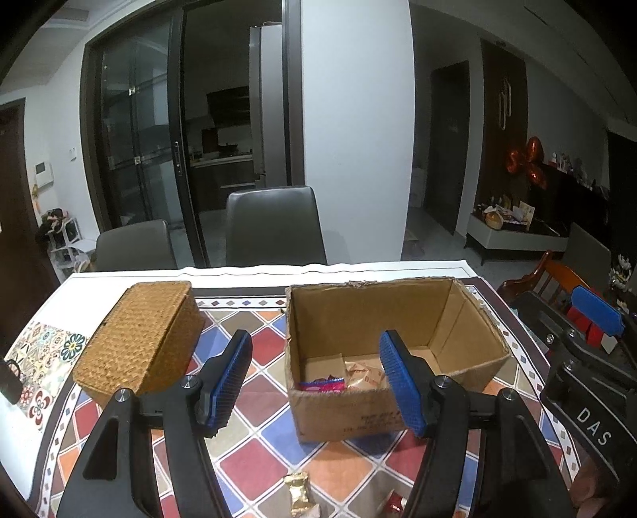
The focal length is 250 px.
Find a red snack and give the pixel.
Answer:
(394, 503)

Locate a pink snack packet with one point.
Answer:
[321, 385]

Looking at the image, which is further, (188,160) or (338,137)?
(188,160)

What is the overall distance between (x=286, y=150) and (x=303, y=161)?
11.6 centimetres

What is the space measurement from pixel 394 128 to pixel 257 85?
33.42 inches

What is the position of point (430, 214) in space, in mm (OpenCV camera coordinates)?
(1638, -808, 3160)

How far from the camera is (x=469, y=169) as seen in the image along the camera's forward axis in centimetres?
205.8

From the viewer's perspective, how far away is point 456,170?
7.655 feet

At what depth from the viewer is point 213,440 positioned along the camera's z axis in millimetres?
252

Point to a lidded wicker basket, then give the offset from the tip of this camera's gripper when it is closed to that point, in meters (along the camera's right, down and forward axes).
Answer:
[139,343], offset (-0.258, 0.072, 0.151)

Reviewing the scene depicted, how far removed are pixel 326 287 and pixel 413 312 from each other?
0.138 metres

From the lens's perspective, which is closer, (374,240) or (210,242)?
(374,240)

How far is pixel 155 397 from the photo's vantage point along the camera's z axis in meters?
0.066

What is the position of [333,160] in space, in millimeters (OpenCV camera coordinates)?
(90, -575, 1185)

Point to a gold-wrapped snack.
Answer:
[299,494]

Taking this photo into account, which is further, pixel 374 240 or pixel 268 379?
pixel 374 240

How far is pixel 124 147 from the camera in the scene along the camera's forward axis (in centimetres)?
111.7

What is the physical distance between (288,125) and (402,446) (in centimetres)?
132.2

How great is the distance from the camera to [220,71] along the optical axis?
2307 millimetres

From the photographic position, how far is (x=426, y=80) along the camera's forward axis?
2374 millimetres

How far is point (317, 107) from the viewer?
1.028 meters

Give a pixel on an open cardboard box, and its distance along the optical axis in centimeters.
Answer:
(342, 414), 20.0 centimeters
